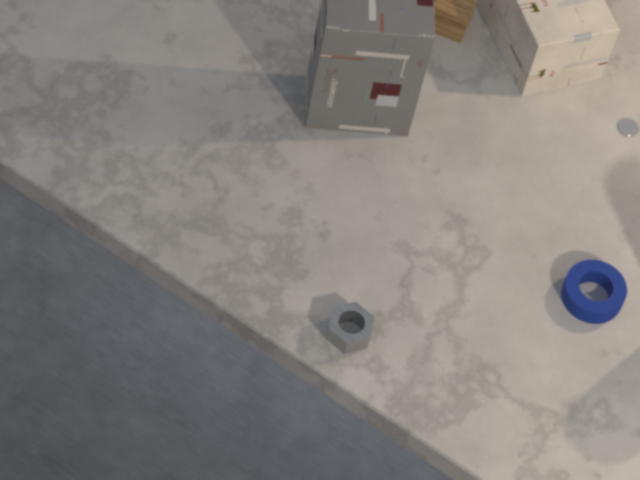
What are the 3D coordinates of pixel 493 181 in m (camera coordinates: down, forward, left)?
(-0.056, 2.012, -0.166)

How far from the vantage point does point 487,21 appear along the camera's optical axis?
211.2 centimetres

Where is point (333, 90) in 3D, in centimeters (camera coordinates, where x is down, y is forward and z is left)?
(-14.0, 196.7, -1.3)

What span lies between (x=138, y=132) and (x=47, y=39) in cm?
13.8

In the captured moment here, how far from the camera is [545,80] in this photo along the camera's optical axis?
6.762 feet

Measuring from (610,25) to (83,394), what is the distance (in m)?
0.95

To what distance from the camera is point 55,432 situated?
262.6 centimetres

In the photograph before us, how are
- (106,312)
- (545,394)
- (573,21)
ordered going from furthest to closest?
(106,312) → (573,21) → (545,394)

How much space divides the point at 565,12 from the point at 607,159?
148mm

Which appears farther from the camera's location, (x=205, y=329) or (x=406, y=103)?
(x=205, y=329)

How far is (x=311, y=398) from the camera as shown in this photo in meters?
2.70

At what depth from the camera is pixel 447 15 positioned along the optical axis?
2072 millimetres

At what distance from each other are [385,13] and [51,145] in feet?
1.11

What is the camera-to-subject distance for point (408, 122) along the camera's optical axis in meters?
2.01

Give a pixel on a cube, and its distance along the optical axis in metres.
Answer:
(453, 18), 2.072 metres

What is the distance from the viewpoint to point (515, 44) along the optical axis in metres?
2.06

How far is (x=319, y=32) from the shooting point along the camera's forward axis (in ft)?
6.39

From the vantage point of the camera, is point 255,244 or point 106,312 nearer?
point 255,244
